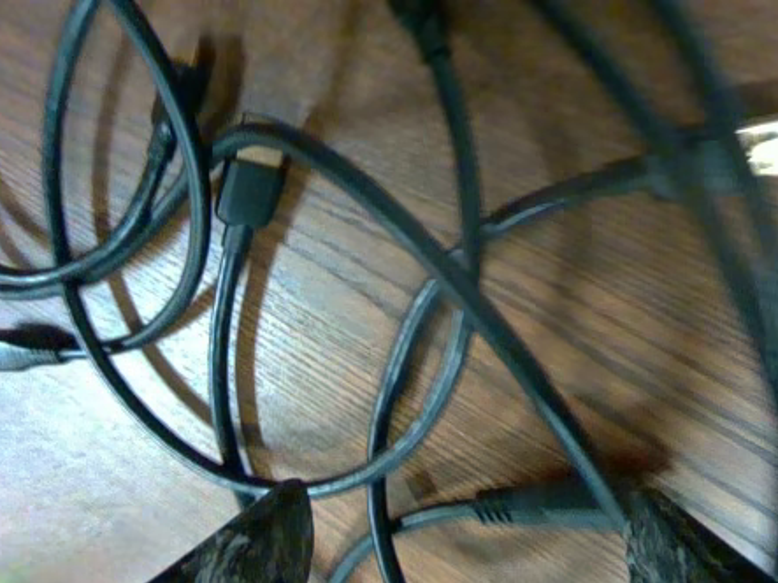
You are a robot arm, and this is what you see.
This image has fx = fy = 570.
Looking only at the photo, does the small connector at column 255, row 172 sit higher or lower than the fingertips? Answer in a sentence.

The small connector at column 255, row 172 is higher in the photo.

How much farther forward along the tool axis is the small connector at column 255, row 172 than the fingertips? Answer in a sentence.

The gripper's remaining advance to be level with the small connector at column 255, row 172 is 9.1 centimetres.

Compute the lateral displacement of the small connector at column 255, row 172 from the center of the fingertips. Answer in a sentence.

The sideways correction needed to align the end effector with the small connector at column 255, row 172 is 6.3 centimetres to the left.

